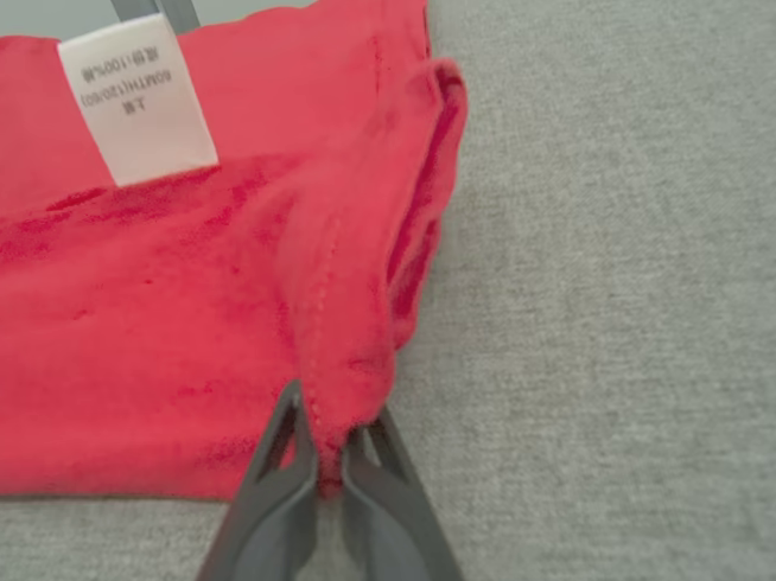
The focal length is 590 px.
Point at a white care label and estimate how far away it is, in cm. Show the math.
Position in the image: (126, 68)
Edges: (110, 27), (162, 174)
Size in pixels = √((162 - 110)² + (174 - 27)²) = 156 px
Physical size ≈ 3.4 cm
Distance from the camera = focal length × physical size / size in pixels = 590 × 3.4 / 156 = 12.9 cm
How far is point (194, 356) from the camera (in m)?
0.121
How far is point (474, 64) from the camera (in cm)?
18.7
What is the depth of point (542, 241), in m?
0.130
